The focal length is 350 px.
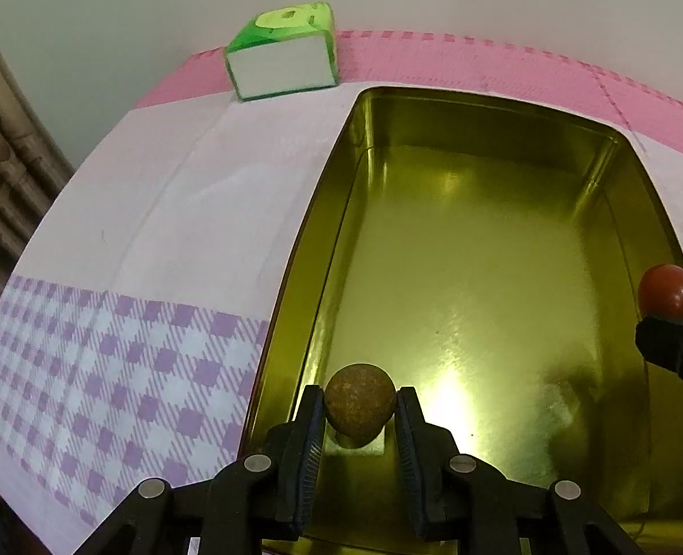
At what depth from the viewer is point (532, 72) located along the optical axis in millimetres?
295

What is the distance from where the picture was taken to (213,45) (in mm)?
426

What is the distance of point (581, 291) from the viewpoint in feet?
0.517

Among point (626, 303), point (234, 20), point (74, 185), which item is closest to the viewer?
point (626, 303)

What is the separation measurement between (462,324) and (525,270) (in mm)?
50

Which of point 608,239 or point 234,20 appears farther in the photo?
point 234,20

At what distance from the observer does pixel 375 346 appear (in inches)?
6.17

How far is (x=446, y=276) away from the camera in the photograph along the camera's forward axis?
0.564 feet

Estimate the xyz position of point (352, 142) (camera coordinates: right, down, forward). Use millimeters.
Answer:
(6, -76, 190)

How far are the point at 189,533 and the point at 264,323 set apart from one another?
0.115 meters

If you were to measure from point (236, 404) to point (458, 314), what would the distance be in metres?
0.112

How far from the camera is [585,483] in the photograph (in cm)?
10.8

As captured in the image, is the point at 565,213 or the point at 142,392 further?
the point at 565,213

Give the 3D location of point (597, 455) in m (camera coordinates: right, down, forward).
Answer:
(0.116, 0.079, 0.113)

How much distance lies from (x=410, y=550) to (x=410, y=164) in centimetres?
21.5

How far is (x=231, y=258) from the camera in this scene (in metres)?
0.196

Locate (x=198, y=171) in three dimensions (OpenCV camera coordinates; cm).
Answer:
(-11.1, -8.3, 25.0)

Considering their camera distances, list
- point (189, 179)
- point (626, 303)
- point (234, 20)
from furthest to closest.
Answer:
point (234, 20) → point (189, 179) → point (626, 303)

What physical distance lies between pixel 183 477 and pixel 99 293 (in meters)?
0.139

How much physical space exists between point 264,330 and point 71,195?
0.290 meters

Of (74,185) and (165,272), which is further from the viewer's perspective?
(74,185)

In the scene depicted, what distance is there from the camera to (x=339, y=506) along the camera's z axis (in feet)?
0.397

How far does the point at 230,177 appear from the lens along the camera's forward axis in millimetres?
238
